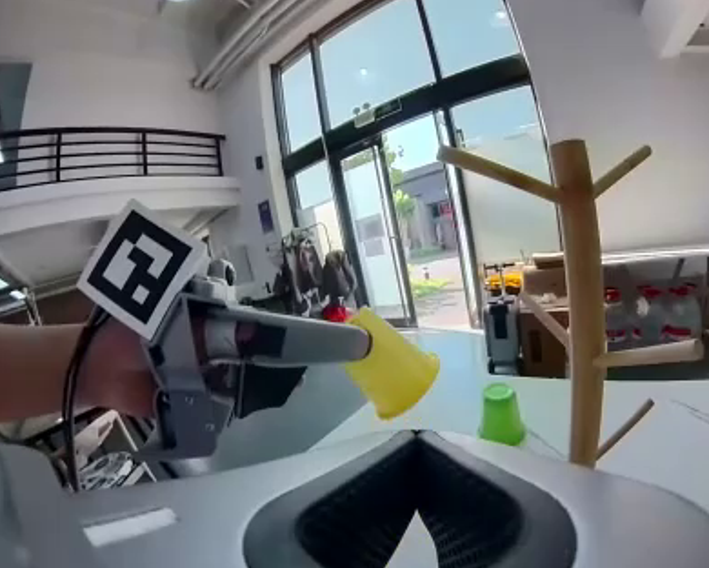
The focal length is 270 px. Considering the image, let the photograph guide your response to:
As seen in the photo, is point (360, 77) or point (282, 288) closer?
point (360, 77)

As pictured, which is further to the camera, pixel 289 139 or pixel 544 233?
pixel 289 139

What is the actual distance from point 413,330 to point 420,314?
0.726 ft

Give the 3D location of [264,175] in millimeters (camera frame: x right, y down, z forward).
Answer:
(-1359, -1575, 3973)

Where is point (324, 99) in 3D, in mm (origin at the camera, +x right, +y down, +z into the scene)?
(-496, -2481, 3412)

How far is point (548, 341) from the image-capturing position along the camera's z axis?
1512 mm

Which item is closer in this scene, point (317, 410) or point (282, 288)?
point (317, 410)

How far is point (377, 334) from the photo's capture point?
0.688 feet

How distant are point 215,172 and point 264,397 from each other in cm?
521.7

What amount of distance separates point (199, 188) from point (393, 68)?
3.219m

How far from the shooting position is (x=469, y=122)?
2.418 meters

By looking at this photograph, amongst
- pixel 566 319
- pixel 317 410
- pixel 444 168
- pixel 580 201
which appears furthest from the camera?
pixel 444 168

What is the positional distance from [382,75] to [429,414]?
361.8 centimetres

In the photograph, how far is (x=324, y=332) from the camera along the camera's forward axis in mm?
183

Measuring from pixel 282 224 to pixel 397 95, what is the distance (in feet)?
7.532

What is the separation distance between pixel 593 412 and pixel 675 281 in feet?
7.203

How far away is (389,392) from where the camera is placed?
7.89 inches

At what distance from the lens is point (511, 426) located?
12.25 inches

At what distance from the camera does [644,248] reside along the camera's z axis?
144.1 cm

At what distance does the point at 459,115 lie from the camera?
8.111 ft

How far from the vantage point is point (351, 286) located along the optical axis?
326.7 centimetres

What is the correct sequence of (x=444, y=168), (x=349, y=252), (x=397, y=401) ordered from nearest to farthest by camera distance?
(x=397, y=401) → (x=444, y=168) → (x=349, y=252)

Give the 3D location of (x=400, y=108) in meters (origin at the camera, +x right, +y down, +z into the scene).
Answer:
(0.442, -1.975, 2.774)
